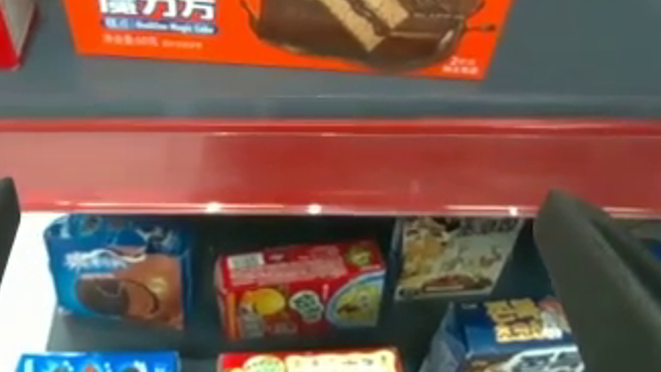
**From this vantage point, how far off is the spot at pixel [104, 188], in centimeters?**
Around 24.9 cm

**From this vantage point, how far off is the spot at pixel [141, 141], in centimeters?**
Around 24.0 cm

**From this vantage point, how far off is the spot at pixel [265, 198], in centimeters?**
Around 25.7 cm

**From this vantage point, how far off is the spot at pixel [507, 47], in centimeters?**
Around 28.9 cm

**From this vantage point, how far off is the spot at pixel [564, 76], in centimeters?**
Around 28.0 cm

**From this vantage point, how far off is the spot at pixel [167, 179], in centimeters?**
Around 24.9 cm

